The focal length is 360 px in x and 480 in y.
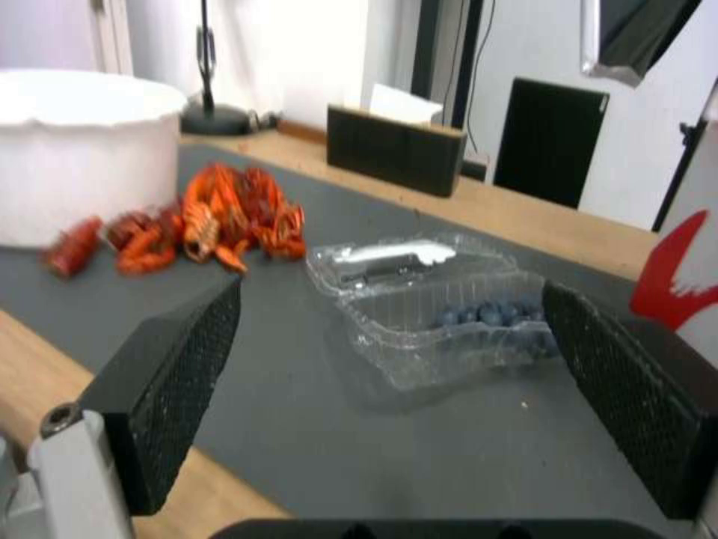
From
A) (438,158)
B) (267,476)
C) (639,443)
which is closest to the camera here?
(639,443)

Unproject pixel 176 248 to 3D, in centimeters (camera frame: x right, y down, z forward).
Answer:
(-17.6, -1.6, 34.5)

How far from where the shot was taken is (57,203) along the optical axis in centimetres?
30.6

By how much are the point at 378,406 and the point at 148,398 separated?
184 millimetres

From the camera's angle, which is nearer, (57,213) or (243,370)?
(243,370)

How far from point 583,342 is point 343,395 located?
6.59 inches

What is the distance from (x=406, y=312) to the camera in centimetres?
30.4

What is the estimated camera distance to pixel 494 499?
19.9cm

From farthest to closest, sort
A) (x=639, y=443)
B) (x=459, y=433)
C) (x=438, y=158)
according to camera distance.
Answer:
(x=438, y=158), (x=459, y=433), (x=639, y=443)

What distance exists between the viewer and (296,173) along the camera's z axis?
1.970 feet

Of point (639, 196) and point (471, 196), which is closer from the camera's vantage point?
point (471, 196)

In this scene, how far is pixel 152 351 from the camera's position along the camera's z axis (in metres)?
0.079

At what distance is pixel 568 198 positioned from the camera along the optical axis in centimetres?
258.0

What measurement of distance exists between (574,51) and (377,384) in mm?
2850

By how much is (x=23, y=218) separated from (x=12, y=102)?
18.1cm

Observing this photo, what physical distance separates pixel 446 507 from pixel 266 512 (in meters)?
0.093

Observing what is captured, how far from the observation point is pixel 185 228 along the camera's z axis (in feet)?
1.119

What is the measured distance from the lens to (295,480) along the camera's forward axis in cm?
19.3

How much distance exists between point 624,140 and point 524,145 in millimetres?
616

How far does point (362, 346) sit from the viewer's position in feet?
0.902

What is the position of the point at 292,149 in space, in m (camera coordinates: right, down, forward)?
(-0.137, -0.182, 0.726)

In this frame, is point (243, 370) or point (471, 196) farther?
point (471, 196)

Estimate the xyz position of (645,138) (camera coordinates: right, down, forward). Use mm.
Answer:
(1871, -647, 2353)
